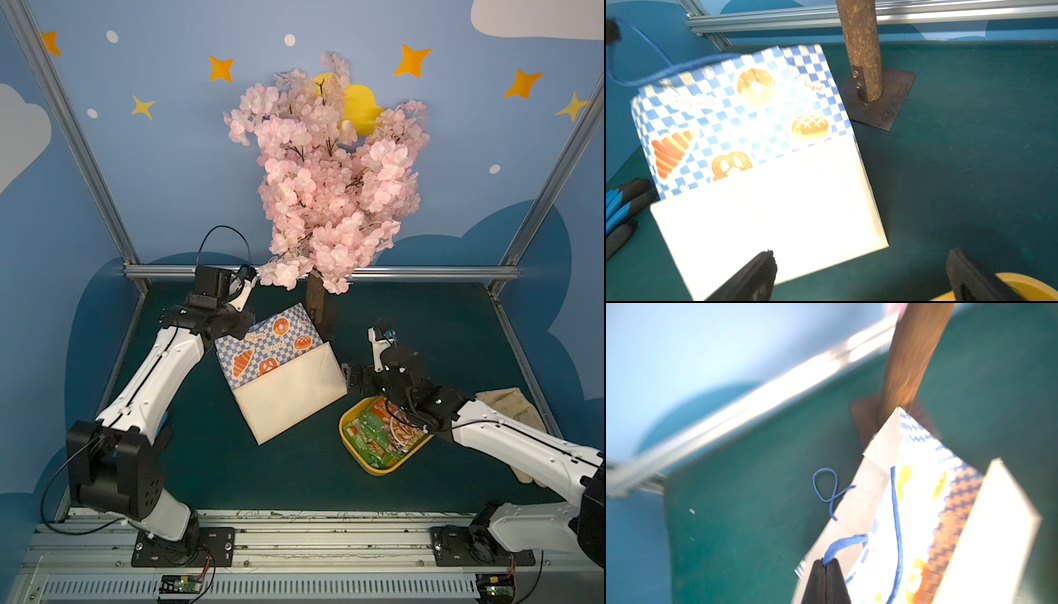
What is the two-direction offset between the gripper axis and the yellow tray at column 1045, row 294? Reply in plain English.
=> Go 15.2 centimetres to the right and 7.2 centimetres down.
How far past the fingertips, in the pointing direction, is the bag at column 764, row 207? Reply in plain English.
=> 11.2 centimetres more.
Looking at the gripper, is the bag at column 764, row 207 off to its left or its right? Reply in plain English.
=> Left for the bag at column 764, row 207.
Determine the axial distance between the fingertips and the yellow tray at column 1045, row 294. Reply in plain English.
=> Still 2.9 centimetres.
